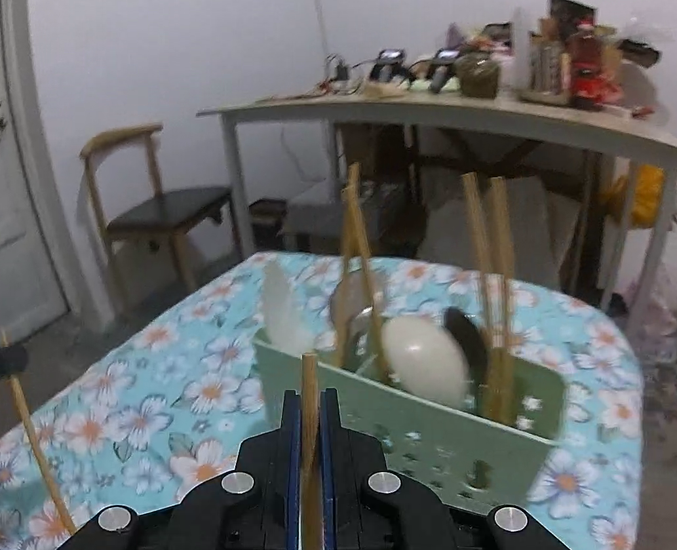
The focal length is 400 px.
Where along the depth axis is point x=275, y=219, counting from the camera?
Point x=275, y=219 appears at a camera distance of 169 centimetres.
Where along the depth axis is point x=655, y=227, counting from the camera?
Point x=655, y=227 appears at a camera distance of 58 centimetres.
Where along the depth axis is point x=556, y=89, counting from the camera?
Point x=556, y=89 appears at a camera distance of 90 centimetres.
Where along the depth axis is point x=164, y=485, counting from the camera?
Point x=164, y=485 appears at a camera distance of 28 centimetres.
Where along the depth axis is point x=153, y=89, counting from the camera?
Point x=153, y=89 appears at a camera distance of 133 centimetres.
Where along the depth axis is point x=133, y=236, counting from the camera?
Point x=133, y=236 appears at a camera distance of 115 centimetres.
